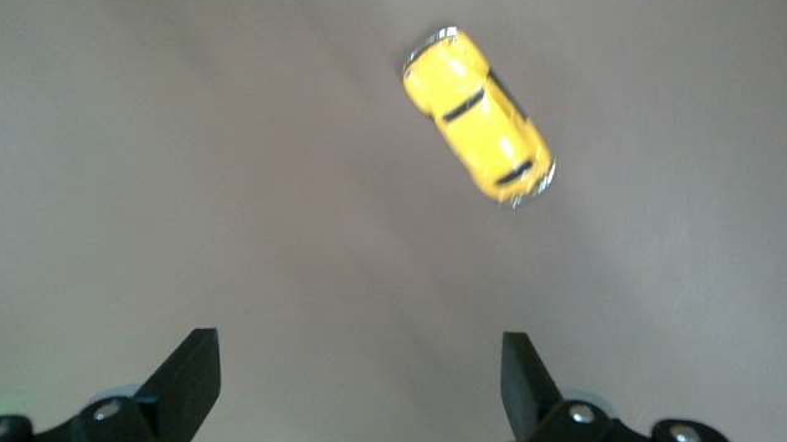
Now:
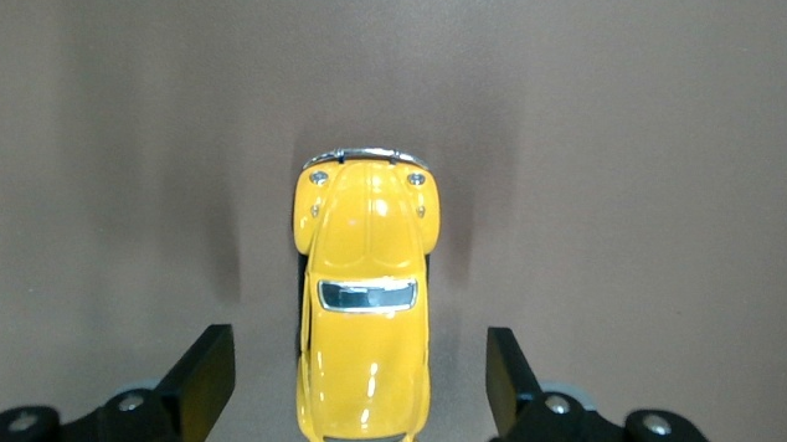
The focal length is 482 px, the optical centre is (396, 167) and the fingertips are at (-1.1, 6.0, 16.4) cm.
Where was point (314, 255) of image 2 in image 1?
[431, 107]
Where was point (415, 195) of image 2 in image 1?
[458, 47]
